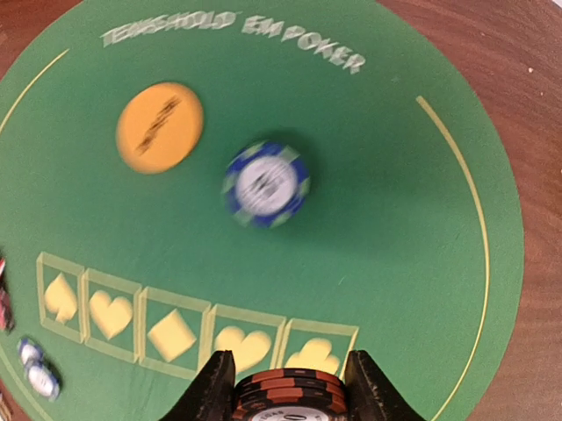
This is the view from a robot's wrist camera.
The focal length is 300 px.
point column 501, row 372 depth ... 17.8cm
depth at point column 537, row 139 ... 16.1cm
range to point column 519, row 173 ... 16.3cm
point column 258, row 244 depth estimate ... 16.2cm
point column 174, row 207 depth (from camera) ... 15.9cm
